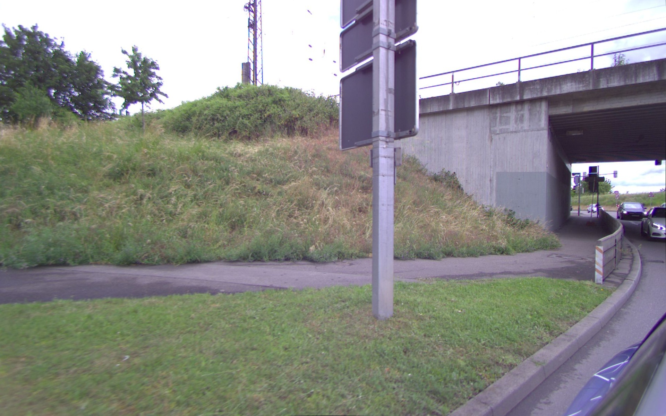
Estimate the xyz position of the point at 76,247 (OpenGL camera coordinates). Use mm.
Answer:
(-4464, -732, -6109)

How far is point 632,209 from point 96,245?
38989 mm

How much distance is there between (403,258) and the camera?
26.0 feet

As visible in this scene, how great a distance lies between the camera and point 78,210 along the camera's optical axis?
7560 mm

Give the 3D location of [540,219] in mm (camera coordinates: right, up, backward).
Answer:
(8481, -590, -13761)

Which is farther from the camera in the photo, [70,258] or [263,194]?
[263,194]

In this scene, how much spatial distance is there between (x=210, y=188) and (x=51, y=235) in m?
4.07

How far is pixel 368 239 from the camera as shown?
29.2ft

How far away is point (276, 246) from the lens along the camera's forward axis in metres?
7.29

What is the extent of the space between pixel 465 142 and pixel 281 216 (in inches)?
400

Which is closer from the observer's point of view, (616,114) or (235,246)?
(235,246)

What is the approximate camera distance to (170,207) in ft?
28.7

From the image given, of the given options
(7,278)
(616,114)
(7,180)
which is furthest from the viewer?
(616,114)

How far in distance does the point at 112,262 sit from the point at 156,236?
0.90 meters

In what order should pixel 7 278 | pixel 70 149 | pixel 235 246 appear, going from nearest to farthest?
pixel 7 278 → pixel 235 246 → pixel 70 149

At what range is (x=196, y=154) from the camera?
35.7ft

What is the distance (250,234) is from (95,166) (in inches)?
207

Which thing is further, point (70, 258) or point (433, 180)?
point (433, 180)

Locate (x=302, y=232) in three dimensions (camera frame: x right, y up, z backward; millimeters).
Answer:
(-585, -624, -7801)

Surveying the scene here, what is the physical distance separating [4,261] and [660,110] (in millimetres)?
20425

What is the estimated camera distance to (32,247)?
231 inches

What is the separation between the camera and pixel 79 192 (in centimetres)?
869

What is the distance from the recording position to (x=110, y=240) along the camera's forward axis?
6.42 m
